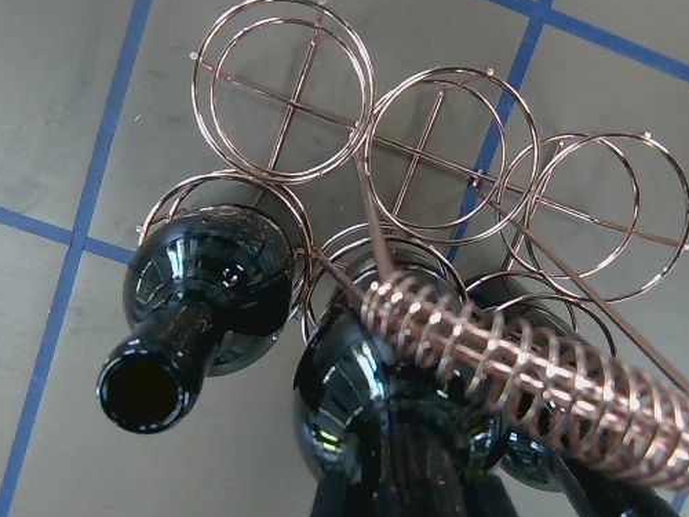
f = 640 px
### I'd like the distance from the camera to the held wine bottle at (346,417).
0.184 m.

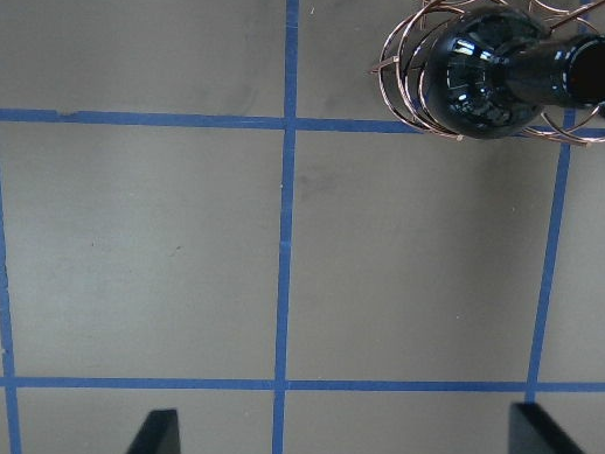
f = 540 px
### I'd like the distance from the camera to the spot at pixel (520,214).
0.472 m.

